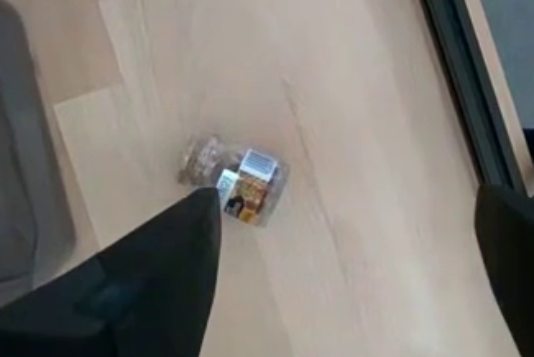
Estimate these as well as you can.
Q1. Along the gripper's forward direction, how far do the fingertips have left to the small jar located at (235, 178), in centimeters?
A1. Looks like 17.4 centimeters.

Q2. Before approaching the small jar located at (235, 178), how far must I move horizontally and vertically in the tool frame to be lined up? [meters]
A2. Shift 0.041 meters left and 0.077 meters down.

